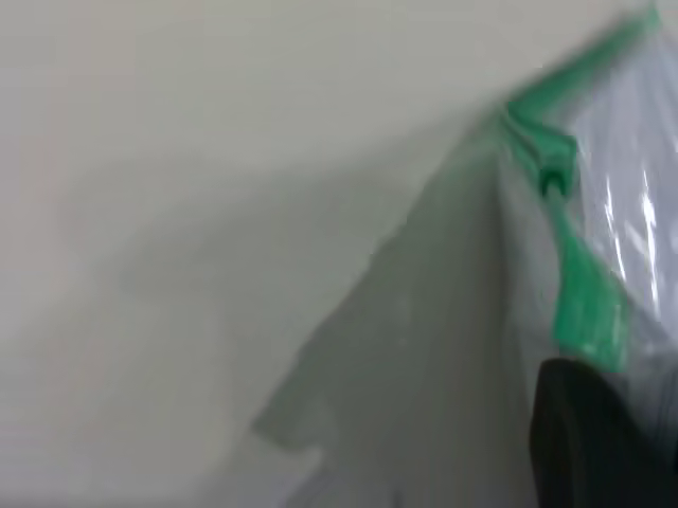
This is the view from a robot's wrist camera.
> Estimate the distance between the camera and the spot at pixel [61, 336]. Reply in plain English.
About 12.7 centimeters from the camera.
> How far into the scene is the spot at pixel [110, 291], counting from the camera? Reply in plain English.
The spot at pixel [110, 291] sits about 13.4 centimeters away.
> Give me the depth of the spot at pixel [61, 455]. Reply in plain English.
The depth is 12.1 centimeters.
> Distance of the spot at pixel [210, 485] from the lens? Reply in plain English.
Estimated at 13.4 centimeters.
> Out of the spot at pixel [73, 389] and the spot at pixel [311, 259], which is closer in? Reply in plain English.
The spot at pixel [73, 389] is closer.
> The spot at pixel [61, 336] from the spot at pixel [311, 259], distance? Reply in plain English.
approx 6.3 centimeters
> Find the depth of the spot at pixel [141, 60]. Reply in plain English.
I'd say 16.0 centimeters.
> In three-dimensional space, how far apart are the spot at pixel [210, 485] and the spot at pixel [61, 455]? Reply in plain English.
That's roughly 3.0 centimeters.
